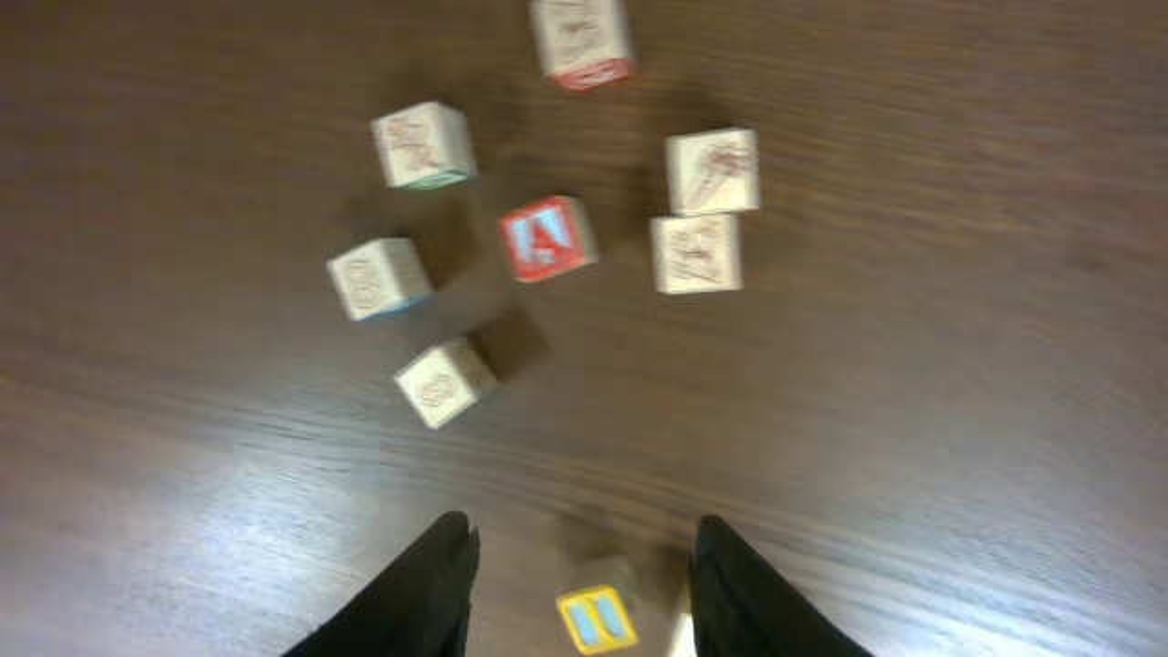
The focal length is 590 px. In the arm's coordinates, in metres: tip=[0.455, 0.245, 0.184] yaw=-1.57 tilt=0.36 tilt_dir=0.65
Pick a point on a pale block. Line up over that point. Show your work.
Pale block: at (712, 157)
Where the gripper would land: (670, 344)
Offset right in the image ≈ 0.016 m
Offset up in the image ≈ 0.080 m
Image right, in the arm's axes = (cos(yaw), sin(yaw)) = (cos(-1.57), sin(-1.57)) = (0.001, -1.000)
Image up, in the arm's axes = (-sin(yaw), cos(yaw)) = (1.000, 0.001)
Move = offset right × image right + offset up × image up = 0.016 × (0.001, -1.000) + 0.080 × (1.000, 0.001) = (0.080, -0.016) m
Target = tip + move = (0.455, 0.245) + (0.080, -0.016) = (0.535, 0.229) m
Length of the move = √(0.080² + (-0.016)²) = 0.082 m
Lined up before the move (within 0.02 m)? 0.082 ≥ 0.02, so no
